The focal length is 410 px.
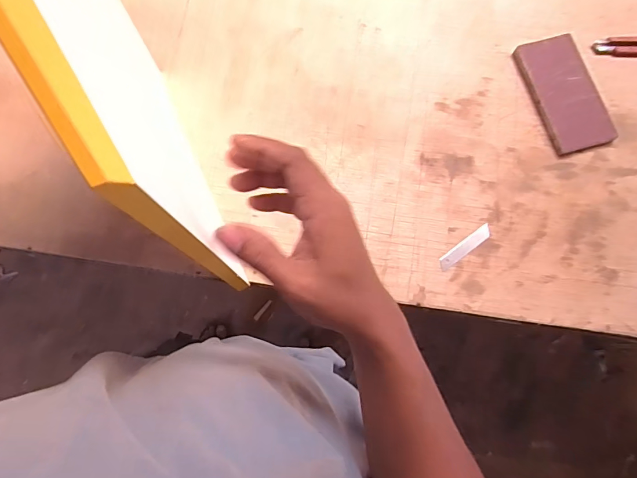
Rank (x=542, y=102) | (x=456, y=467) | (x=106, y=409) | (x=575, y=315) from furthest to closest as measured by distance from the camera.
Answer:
(x=542, y=102) > (x=575, y=315) > (x=456, y=467) > (x=106, y=409)

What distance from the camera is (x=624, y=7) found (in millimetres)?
717

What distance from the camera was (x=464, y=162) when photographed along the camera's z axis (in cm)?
63.8

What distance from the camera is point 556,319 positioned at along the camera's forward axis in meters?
0.583

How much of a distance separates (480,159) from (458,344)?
905 millimetres

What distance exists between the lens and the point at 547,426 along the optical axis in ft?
4.673

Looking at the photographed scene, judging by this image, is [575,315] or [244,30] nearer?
[575,315]

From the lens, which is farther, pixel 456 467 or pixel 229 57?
pixel 229 57

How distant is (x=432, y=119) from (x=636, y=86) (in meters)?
0.329

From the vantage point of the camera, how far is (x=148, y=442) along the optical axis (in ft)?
0.767

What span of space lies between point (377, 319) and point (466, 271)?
35.8cm

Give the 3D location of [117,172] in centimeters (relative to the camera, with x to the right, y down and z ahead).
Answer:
(-9.7, -3.2, 19.3)

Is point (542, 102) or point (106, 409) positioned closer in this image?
point (106, 409)

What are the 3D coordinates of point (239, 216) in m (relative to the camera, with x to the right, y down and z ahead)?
(-0.121, -0.034, 0.617)

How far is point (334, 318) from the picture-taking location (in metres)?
0.268

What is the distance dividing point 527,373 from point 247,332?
3.257ft

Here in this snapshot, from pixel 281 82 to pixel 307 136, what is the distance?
11.0 centimetres

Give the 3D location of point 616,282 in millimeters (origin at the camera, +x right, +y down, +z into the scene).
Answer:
(419, 61, 593)

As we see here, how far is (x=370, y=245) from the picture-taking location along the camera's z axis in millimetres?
604

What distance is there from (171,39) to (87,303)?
1054 mm

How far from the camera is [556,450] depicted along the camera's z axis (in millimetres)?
1379

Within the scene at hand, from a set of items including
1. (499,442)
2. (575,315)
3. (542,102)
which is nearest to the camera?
(575,315)

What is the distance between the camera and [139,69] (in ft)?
1.949
